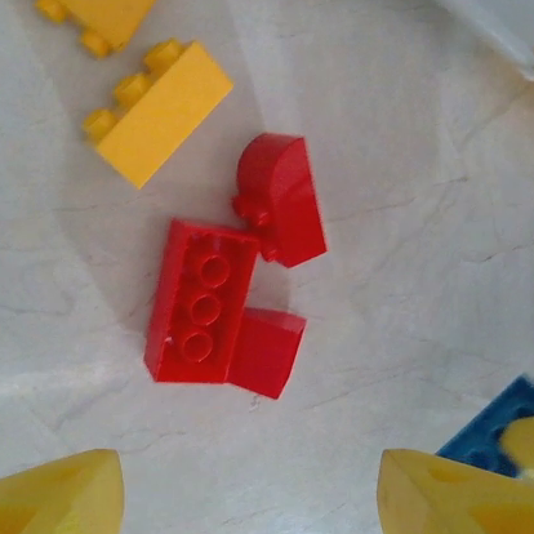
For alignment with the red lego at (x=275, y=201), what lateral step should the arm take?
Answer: Right: 10mm
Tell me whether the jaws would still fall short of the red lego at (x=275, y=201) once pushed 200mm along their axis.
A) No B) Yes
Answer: A) No
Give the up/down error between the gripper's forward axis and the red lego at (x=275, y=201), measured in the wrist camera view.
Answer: Up: 17mm
